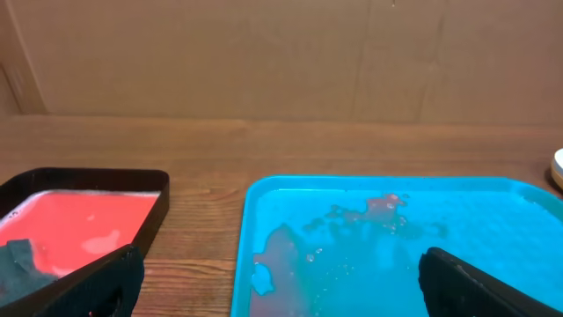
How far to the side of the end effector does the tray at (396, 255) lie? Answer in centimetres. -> right: 12.1 cm
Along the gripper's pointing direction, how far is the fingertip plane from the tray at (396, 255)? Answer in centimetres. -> ~15.5 cm
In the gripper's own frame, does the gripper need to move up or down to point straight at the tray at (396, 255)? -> down
